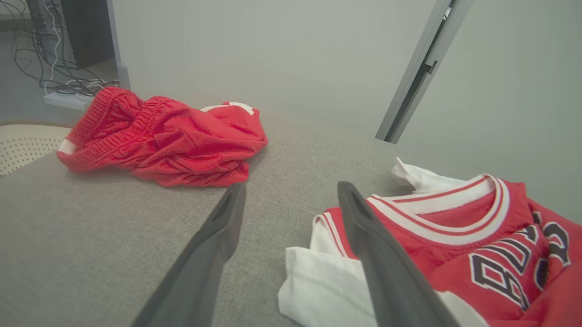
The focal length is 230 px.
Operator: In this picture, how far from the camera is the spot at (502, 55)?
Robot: Approximately 56.3 cm.
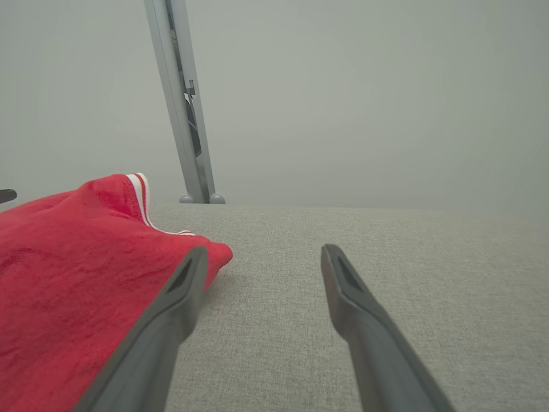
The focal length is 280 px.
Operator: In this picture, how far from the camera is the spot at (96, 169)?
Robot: Approximately 72.0 cm.
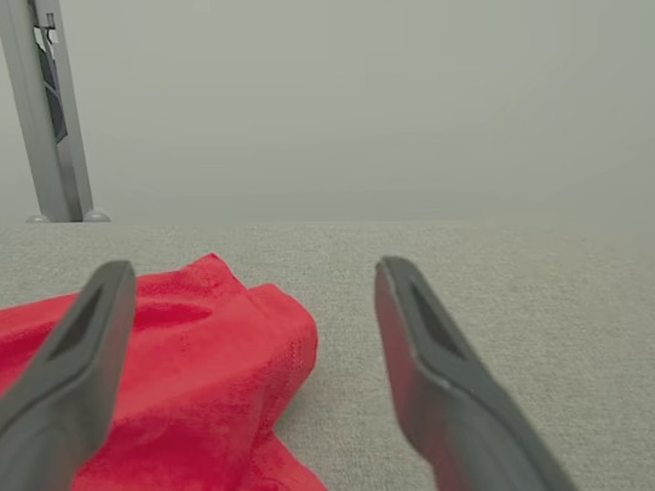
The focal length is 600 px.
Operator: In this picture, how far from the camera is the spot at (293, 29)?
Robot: Approximately 69.5 cm.
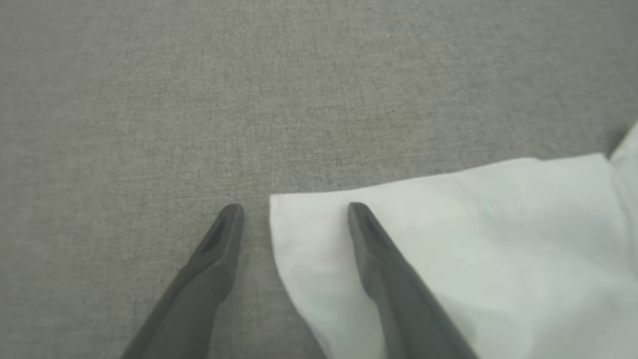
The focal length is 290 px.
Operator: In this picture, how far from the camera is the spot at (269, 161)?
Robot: Approximately 11.0 cm.
